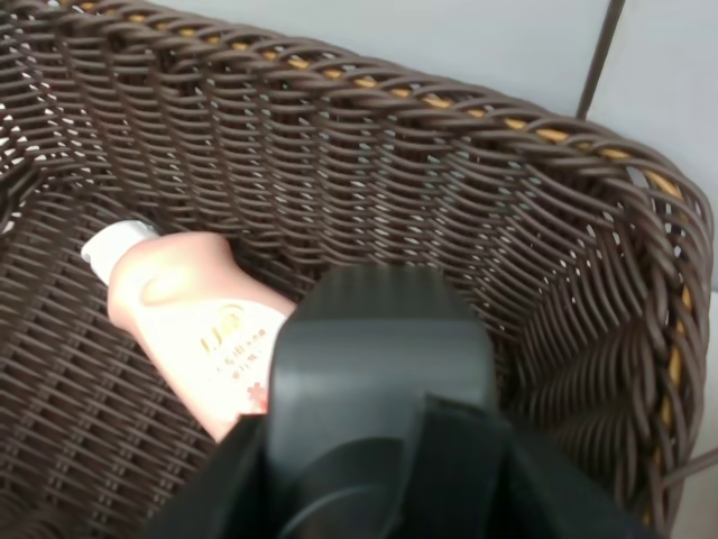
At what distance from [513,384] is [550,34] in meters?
0.17

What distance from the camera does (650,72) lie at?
12.10 inches

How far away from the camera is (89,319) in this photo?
0.32 metres

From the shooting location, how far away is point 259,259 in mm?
338

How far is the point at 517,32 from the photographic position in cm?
33.5

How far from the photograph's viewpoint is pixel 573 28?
0.33 m

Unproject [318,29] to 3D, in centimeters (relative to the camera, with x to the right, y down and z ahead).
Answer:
(-2.2, -13.2, 36.5)

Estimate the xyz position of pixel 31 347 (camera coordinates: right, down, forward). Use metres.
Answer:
(-0.154, 0.034, 0.321)

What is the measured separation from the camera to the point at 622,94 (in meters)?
0.31

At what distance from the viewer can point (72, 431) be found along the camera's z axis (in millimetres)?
305

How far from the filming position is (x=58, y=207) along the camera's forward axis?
0.35m

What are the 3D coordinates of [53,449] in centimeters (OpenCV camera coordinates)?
(-13.5, 7.7, 30.2)

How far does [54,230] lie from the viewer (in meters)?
0.35

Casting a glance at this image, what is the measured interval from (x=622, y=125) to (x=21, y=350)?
297 millimetres
